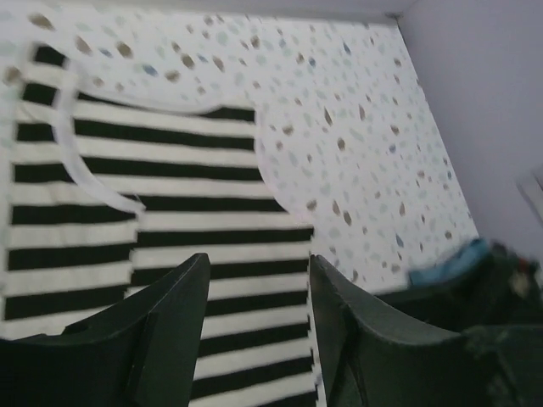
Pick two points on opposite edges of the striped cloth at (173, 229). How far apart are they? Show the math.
True span ≈ 31.0 cm
Opposite edges: (12, 220), (311, 237)
Apparent span = sqrt((311 - 12)^2 + (237 - 220)^2) = 299 px
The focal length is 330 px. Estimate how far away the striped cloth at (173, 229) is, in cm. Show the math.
Distance = focal length * true span / apparent span = 330 * 31.0 / 299 = 34.2 cm
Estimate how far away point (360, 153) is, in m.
0.509
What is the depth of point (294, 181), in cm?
43.7
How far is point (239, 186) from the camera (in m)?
0.396
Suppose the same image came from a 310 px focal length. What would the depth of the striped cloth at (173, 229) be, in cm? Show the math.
Distance = focal length * true span / apparent span = 310 * 31.0 / 299 = 32.1 cm
